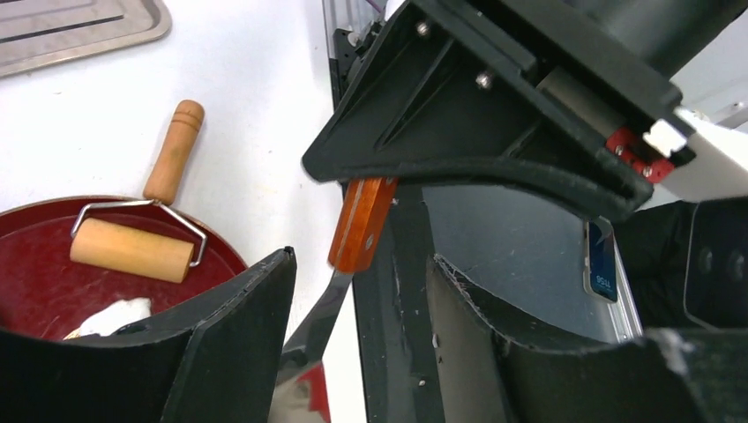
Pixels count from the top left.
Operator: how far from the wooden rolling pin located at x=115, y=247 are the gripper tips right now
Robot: roughly 29.7 centimeters
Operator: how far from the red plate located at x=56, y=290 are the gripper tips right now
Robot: roughly 34.5 centimeters
